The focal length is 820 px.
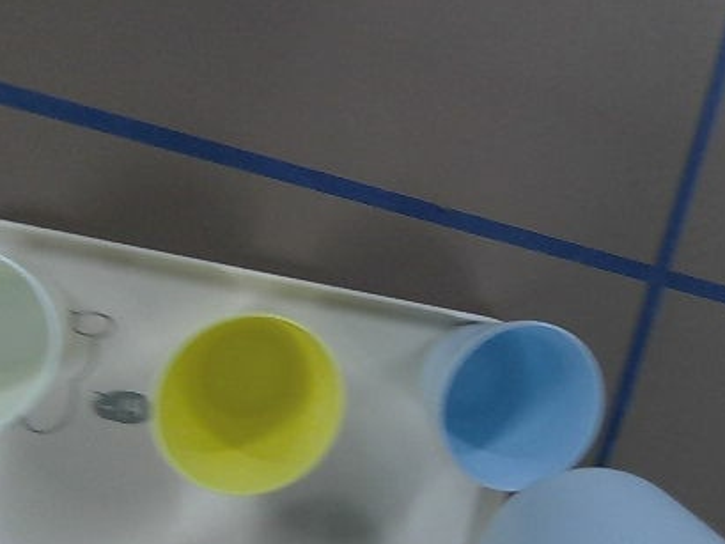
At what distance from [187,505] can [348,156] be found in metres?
0.195

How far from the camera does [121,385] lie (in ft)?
1.347

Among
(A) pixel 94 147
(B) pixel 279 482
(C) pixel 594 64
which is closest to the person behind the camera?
(B) pixel 279 482

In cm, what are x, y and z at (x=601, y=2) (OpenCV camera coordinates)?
(13.1, -14.7, 44.9)

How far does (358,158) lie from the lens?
42.8 centimetres

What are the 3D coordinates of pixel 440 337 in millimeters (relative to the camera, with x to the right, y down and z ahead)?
(42, 35, 438)

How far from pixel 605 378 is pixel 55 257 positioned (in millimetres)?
297

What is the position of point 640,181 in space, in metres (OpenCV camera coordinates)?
(0.157, -0.051, 0.459)

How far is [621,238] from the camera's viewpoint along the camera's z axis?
458 millimetres

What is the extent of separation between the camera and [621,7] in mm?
451

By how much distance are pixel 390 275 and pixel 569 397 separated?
0.373 feet

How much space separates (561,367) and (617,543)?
0.238 meters

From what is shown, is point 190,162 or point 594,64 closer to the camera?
point 190,162

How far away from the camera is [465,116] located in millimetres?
438

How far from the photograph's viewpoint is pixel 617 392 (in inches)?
18.23

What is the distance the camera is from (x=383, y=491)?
0.436 metres

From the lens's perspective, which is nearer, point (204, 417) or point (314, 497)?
point (204, 417)

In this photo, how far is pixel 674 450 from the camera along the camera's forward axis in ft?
1.550

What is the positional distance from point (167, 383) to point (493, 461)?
15.2cm

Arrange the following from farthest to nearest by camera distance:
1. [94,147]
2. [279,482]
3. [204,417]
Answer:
[94,147] > [204,417] > [279,482]

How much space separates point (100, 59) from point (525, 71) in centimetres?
21.4

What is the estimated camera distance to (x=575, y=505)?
168 mm

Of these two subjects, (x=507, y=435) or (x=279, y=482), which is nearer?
(x=279, y=482)
